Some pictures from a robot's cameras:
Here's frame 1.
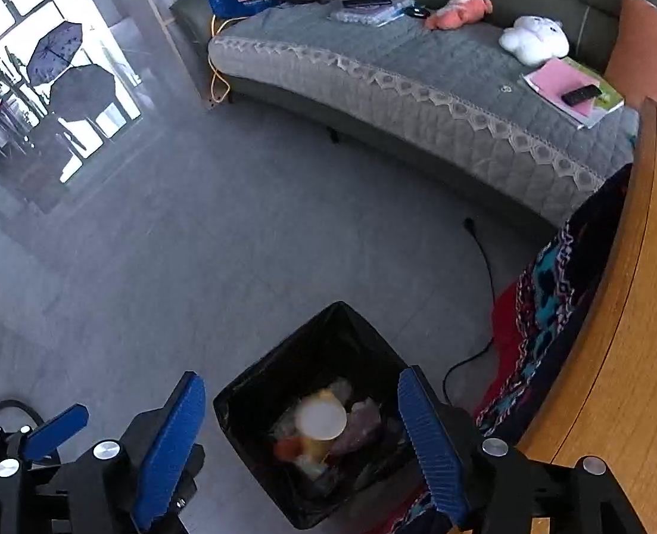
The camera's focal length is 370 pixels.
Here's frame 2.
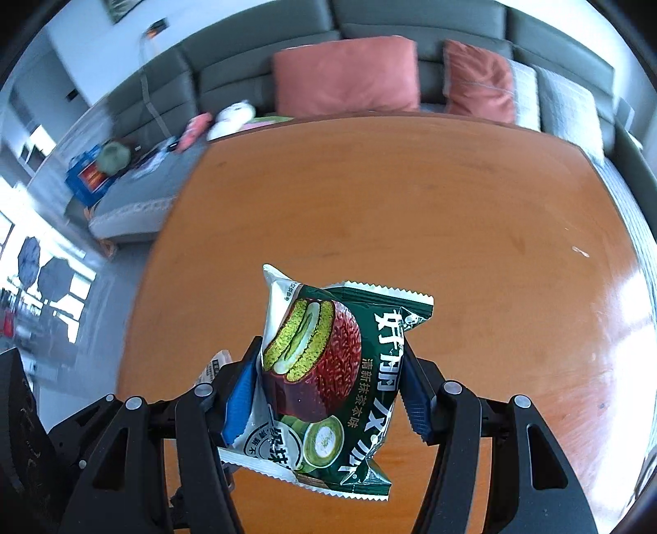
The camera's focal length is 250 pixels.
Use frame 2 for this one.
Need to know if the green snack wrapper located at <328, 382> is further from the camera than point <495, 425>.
yes
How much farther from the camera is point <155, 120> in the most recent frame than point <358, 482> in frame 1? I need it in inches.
16.1 inches
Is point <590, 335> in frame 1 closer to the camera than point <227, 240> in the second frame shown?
yes
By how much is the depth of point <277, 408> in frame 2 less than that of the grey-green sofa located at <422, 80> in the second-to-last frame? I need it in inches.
26.4 inches
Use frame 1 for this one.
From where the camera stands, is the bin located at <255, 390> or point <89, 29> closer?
the bin located at <255, 390>
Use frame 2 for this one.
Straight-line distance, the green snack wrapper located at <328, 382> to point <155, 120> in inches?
roughly 64.6 inches
